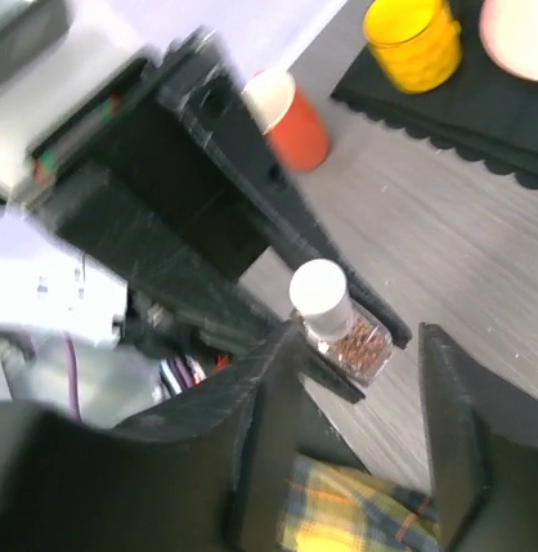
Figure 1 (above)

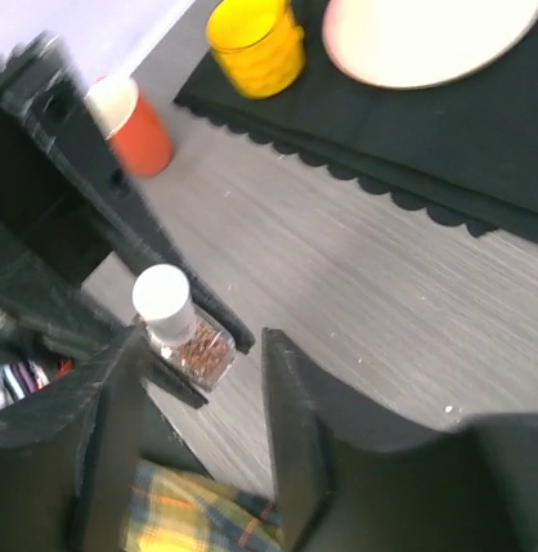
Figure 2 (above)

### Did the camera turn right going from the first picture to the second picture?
yes

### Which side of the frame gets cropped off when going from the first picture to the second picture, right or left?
left

